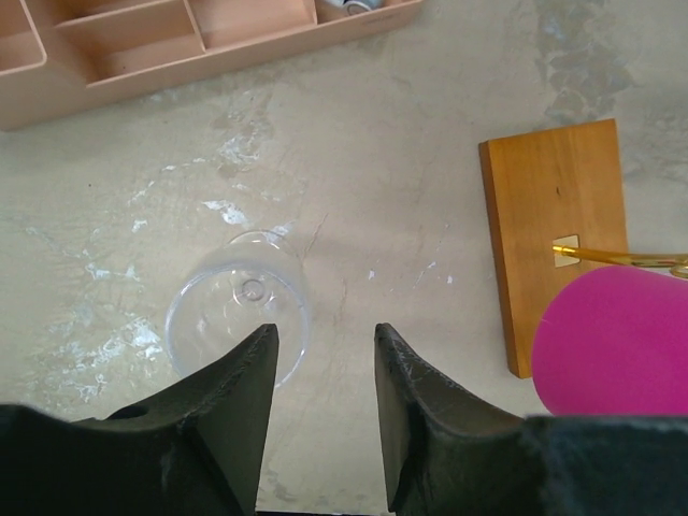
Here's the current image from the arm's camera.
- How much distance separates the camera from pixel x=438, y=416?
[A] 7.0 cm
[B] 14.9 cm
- [A]
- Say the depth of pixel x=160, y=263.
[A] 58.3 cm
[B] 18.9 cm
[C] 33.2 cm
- [C]
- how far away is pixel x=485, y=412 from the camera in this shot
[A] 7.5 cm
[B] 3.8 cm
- [A]
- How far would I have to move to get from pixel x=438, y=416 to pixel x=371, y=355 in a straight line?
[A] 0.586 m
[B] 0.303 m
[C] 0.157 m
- [B]
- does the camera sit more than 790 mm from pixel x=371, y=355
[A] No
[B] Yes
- [A]
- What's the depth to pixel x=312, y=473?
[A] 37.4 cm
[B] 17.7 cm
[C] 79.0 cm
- [A]
